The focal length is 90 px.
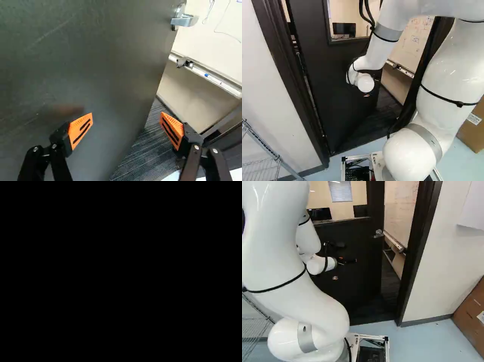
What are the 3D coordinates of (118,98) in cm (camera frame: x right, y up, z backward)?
(-1.8, -1.2, -27.0)

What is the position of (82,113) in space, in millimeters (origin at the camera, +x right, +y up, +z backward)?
(-86, -41, -187)

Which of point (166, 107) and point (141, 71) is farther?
point (166, 107)

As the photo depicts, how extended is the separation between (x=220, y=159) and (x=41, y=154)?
19.2cm

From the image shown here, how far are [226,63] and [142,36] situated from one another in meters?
0.72

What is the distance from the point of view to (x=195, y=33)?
0.68 meters

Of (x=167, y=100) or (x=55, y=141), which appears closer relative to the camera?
(x=55, y=141)

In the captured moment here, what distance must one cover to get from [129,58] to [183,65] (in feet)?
2.46

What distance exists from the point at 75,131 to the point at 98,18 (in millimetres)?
165

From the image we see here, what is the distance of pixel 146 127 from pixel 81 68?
106.8 cm

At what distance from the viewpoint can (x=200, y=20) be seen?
634 millimetres

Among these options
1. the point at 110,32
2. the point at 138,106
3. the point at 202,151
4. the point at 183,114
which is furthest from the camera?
the point at 183,114

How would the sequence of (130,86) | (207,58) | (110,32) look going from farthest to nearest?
(207,58) → (130,86) → (110,32)

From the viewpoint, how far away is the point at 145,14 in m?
0.19

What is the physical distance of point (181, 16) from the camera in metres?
0.32

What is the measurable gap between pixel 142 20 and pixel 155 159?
1.03 meters

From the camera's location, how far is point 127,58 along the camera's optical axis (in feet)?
0.71

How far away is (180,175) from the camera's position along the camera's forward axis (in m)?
0.08

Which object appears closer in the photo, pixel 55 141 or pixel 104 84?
pixel 55 141

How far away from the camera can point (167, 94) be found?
1.24 m

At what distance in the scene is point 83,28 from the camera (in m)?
0.12

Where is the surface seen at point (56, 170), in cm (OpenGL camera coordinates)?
(-6.2, -7.0, -8.0)

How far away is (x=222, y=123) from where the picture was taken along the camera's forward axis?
2.259 feet
